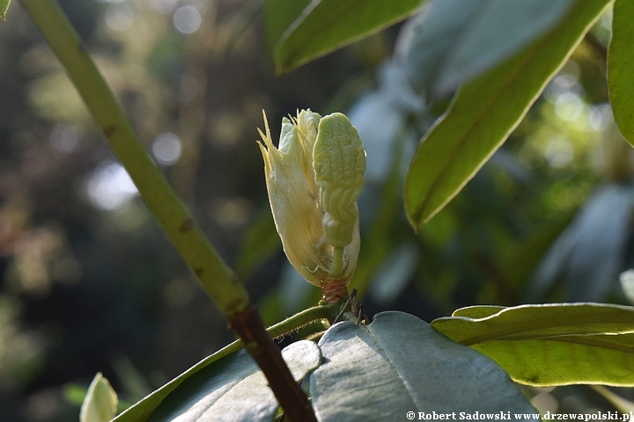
What's the depth to the spot at pixel [293, 170]? Tell me briefly. That's 10.5 inches.
Hey, which is nearer the camera, the broad green leaf at [405, 374] or the spot at pixel [446, 179]? Tell me briefly. The broad green leaf at [405, 374], by the look of it.
What's the depth of the spot at pixel [498, 130] in this frame? Tell me briefly. The depth is 12.9 inches.
Is the spot at pixel [337, 194] nearer than 20 inches to the camera or not? Yes.
Can you measure the spot at pixel [337, 194] to the broad green leaf at [405, 374]? Tell me briefly. 2.2 inches
Estimate how far the spot at pixel [498, 130] lies from the spot at pixel [446, 179] in the physical scene. Tell me briefly. It's about 1.0 inches.
